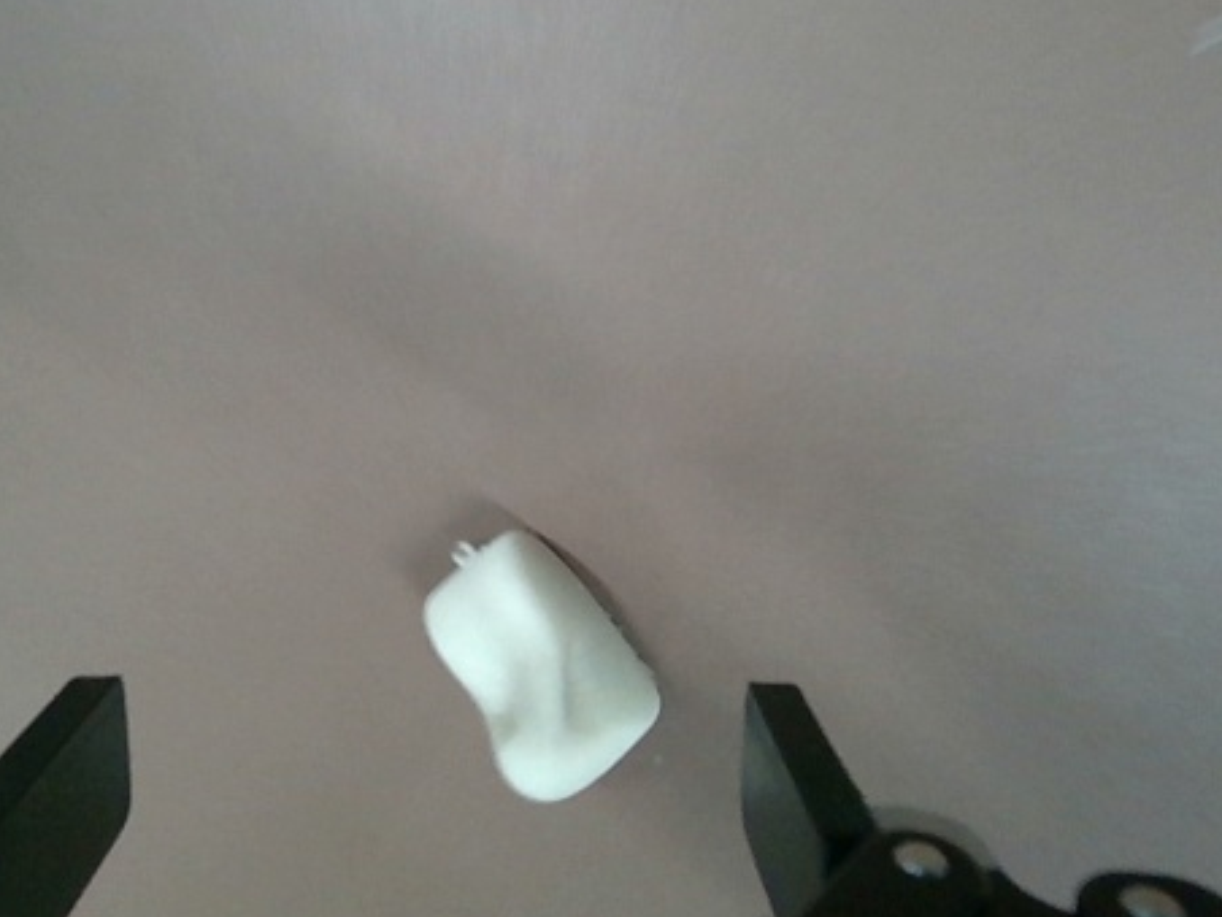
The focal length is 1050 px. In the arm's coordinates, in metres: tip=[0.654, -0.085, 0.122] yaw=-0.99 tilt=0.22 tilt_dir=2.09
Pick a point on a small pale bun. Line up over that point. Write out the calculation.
Small pale bun: at (542, 677)
Spot straight below the gripper: (558, 546)
Gap right in the picture ~ -0.001 m
Gap up in the picture ~ -0.027 m
Picture right, in the arm's axes = (cos(yaw), sin(yaw)) = (cos(-0.99), sin(-0.99)) = (0.549, -0.836)
Picture up, in the arm's axes = (-sin(yaw), cos(yaw)) = (0.836, 0.549)
Move = gap right * picture right + gap up * picture up = -0.001 * (0.549, -0.836) + (-0.027) * (0.836, 0.549) = (-0.023, -0.014) m
Goal = tip + move = (0.654, -0.085) + (-0.023, -0.014) = (0.631, -0.099) m
Length of the move = sqrt((-0.023)**2 + (-0.014)**2) = 0.027 m
Lined up before moving (within 0.02 m)? 0.027 >= 0.02, so no
